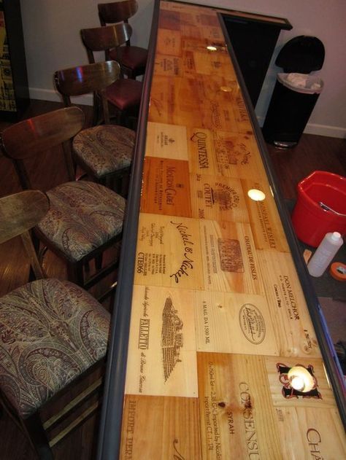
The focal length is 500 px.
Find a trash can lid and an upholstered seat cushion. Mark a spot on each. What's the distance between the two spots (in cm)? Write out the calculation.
Trash can lid: at (301, 55), depth ~ 413.7 cm
Upholstered seat cushion: at (82, 217), depth ~ 236.6 cm
Difference across the image ~ 205.1 cm
Depth difference = 413.7 - 236.6 = 177.1 cm
Straight-line distance = sqrt(difference across the image**2 + depth difference**2) = sqrt(205.1**2 + 177.1**2) = 271.0 cm
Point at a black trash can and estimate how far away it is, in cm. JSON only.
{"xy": [294, 90], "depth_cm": 404.8}
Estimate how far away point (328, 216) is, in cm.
228.1
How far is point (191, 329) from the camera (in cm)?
167.3
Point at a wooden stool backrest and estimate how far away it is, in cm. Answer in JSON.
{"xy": [87, 82], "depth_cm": 264.7}
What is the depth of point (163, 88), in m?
2.65
